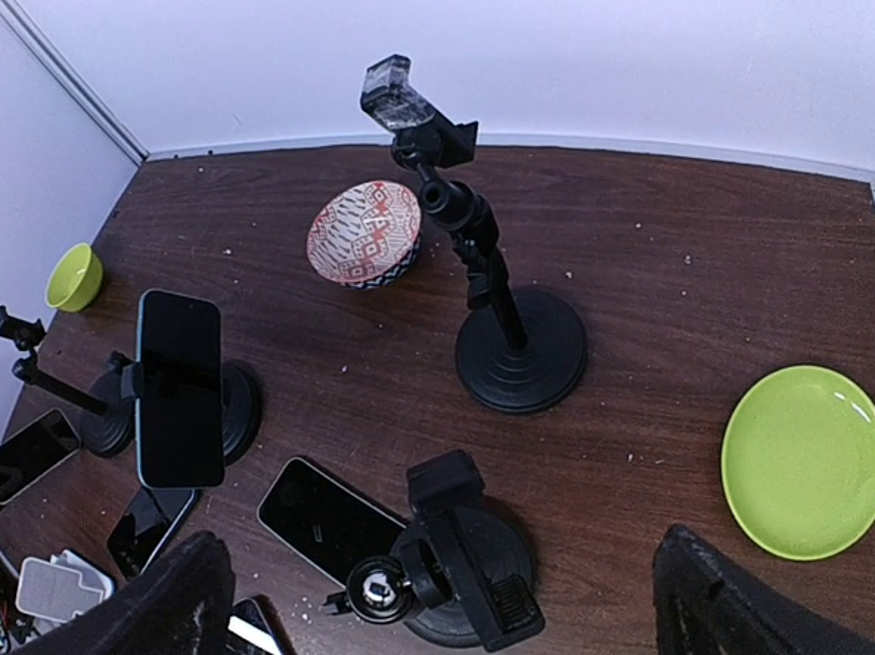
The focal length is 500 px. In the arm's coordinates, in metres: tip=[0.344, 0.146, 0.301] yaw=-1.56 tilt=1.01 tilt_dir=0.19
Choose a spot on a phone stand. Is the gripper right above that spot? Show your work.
Phone stand: pixel (456, 577)
Where the gripper would land: (508, 570)
Offset right in the picture ≈ -0.014 m
Offset up in the picture ≈ -0.002 m
Picture right, in the arm's axes = (cos(yaw), sin(yaw)) = (cos(-1.56), sin(-1.56)) = (0.011, -1.000)
Picture up, in the arm's axes = (-sin(yaw), cos(yaw)) = (1.000, 0.011)
Move = offset right × picture right + offset up × picture up = -0.014 × (0.011, -1.000) + (-0.002) × (1.000, 0.011) = (-0.002, 0.014) m
Goal = tip + move = (0.344, 0.146) + (-0.002, 0.014) = (0.342, 0.160) m
Distance to move = √((-0.002)² + 0.014²) = 0.014 m
Lined up (within 0.02 m)? 0.014 < 0.02, so yes
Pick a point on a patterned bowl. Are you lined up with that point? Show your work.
Patterned bowl: pixel (363, 238)
Where the gripper would land: (508, 570)
Offset right in the picture ≈ -0.153 m
Offset up in the picture ≈ 0.328 m
Picture right, in the arm's axes = (cos(yaw), sin(yaw)) = (cos(-1.56), sin(-1.56)) = (0.011, -1.000)
Picture up, in the arm's axes = (-sin(yaw), cos(yaw)) = (1.000, 0.011)
Move = offset right × picture right + offset up × picture up = -0.153 × (0.011, -1.000) + 0.328 × (1.000, 0.011) = (0.326, 0.157) m
Goal = tip + move = (0.344, 0.146) + (0.326, 0.157) = (0.670, 0.303) m
Distance to move = √(0.326² + 0.157²) = 0.362 m
Lined up (within 0.02 m)? 0.362 ≥ 0.02, so no
